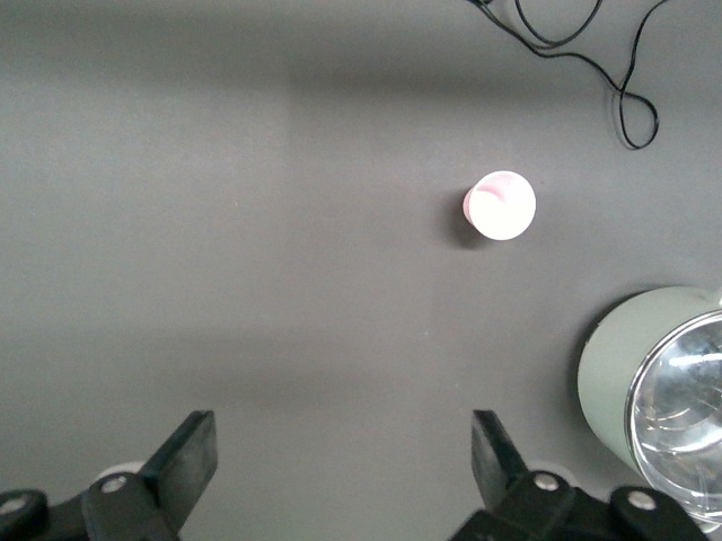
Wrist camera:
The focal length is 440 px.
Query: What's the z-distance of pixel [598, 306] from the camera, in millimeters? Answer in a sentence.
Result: In this image, the depth of pixel [598, 306] is roughly 590 mm.
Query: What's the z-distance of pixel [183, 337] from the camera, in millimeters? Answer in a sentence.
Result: In this image, the depth of pixel [183, 337] is roughly 601 mm.
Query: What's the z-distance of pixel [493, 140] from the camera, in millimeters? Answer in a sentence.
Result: In this image, the depth of pixel [493, 140] is roughly 565 mm.
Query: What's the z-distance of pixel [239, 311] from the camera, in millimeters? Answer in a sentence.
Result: In this image, the depth of pixel [239, 311] is roughly 595 mm.
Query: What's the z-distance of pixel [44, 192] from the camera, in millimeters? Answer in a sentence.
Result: In this image, the depth of pixel [44, 192] is roughly 578 mm.
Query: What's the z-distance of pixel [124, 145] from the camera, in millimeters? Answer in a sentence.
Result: In this image, the depth of pixel [124, 145] is roughly 569 mm.
